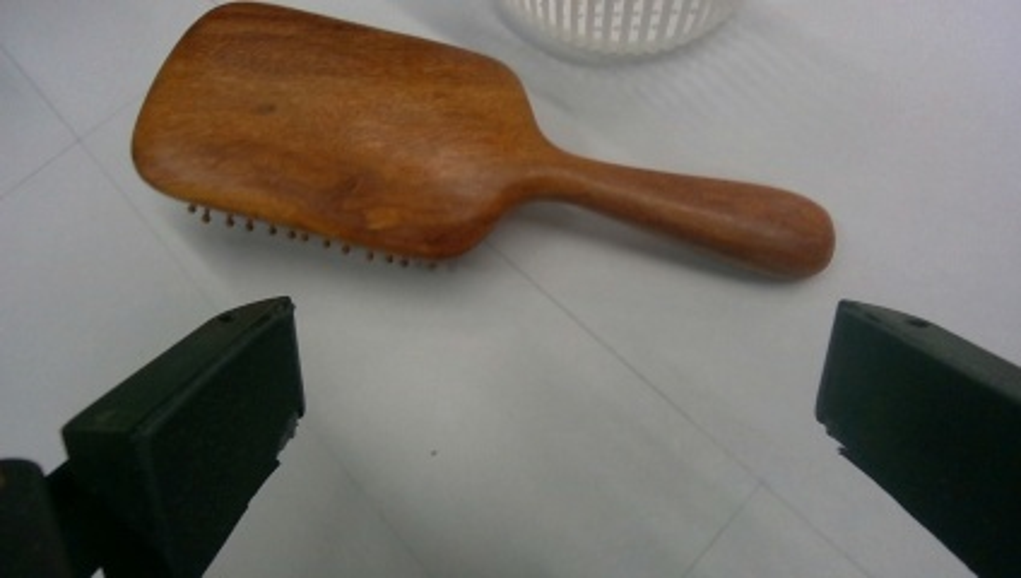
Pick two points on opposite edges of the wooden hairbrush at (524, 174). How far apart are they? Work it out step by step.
Physical size ≈ 23.2 cm
Edges: (150, 91), (832, 244)
Size in the image = sqrt((832 - 150)^2 + (244 - 91)^2) = 699 px
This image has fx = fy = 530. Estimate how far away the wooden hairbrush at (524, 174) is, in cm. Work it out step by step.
Depth = focal length * physical size / size in the image = 530 * 23.2 / 699 = 17.6 cm
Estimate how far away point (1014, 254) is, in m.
0.18
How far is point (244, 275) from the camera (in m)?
0.21
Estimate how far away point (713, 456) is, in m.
0.17
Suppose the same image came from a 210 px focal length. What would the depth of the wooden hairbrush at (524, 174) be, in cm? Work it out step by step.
Depth = focal length * physical size / size in the image = 210 * 23.2 / 699 = 7.0 cm
